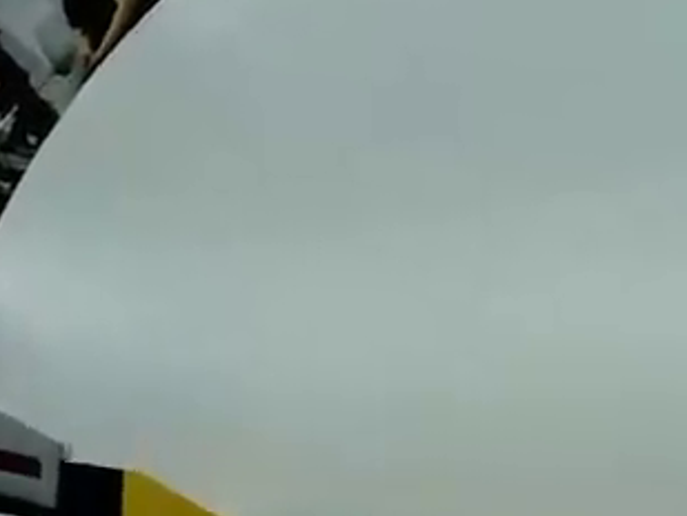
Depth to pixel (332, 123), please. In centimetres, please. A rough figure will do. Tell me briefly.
I'd estimate 26 cm.
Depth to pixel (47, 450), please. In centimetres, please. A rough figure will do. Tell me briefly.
I'd estimate 12 cm.
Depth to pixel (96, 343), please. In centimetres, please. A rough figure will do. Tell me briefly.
I'd estimate 27 cm.
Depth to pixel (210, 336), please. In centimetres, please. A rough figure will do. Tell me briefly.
I'd estimate 21 cm.
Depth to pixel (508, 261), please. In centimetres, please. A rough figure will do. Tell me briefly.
I'd estimate 17 cm.
